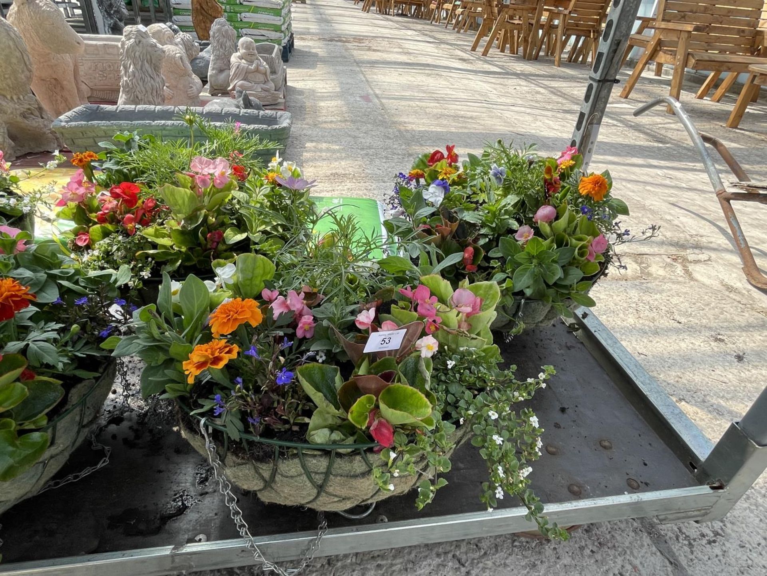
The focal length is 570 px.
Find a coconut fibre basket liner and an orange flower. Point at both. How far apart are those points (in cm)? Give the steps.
Coconut fibre basket liner: at (306, 469), depth ≈ 64.5 cm
Orange flower: at (209, 357), depth ≈ 60.7 cm
Offset in the image plane ≈ 16.4 cm
Depth offset = 64.5 - 60.7 = 3.8 cm
Distance = sqrt(offset in the image plane^2 + depth offset^2) = sqrt(16.4^2 + 3.8^2) = 16.8 cm
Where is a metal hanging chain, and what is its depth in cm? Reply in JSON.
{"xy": [87, 469], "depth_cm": 76.2}
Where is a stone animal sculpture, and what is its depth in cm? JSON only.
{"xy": [140, 69], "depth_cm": 207.2}
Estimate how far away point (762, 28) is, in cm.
371.4
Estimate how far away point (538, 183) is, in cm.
98.0
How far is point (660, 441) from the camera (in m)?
0.90
